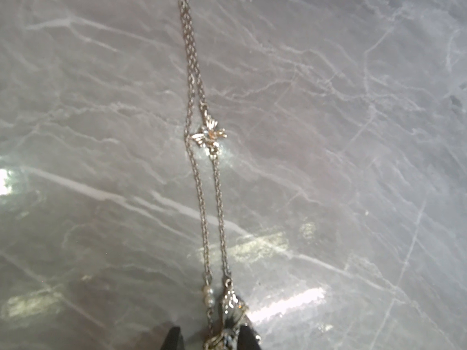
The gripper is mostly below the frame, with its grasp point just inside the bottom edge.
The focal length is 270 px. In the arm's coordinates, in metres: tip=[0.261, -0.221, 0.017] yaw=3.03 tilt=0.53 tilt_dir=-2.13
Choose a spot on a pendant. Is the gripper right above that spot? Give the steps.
Pendant: pixel (232, 305)
Spot straight below the gripper: (209, 335)
Offset right in the picture ≈ 0.009 m
Offset up in the picture ≈ 0.009 m
Picture right, in the arm's axes = (cos(yaw), sin(yaw)) = (cos(3.03), sin(3.03)) = (-0.994, 0.111)
Picture up, in the arm's axes = (-sin(yaw), cos(yaw)) = (-0.111, -0.994)
Move = offset right × picture right + offset up × picture up = 0.009 × (-0.994, 0.111) + 0.009 × (-0.111, -0.994) = (-0.010, -0.008) m
Target = tip + move = (0.261, -0.221) + (-0.010, -0.008) = (0.251, -0.229) m
Distance to move = √((-0.010)² + (-0.008)²) = 0.013 m
Lined up (within 0.02 m)? 0.013 < 0.02, so yes
